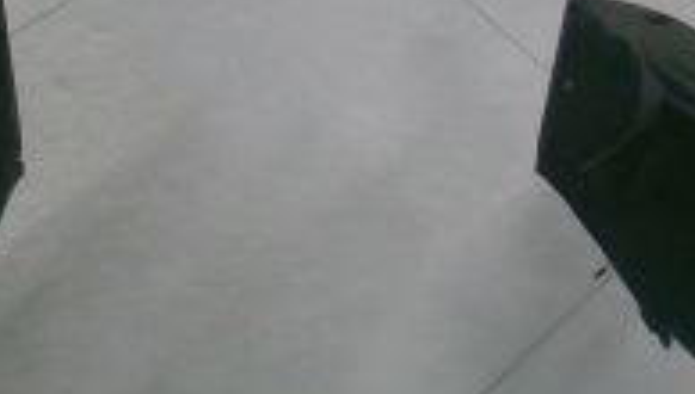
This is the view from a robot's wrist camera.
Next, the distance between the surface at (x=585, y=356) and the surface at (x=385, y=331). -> Roughly 2.9 cm in a straight line.
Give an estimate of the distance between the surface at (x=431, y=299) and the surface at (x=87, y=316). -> My estimate is 5.1 cm.
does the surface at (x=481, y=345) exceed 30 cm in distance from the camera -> no
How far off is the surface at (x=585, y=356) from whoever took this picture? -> Its depth is about 12.0 cm.
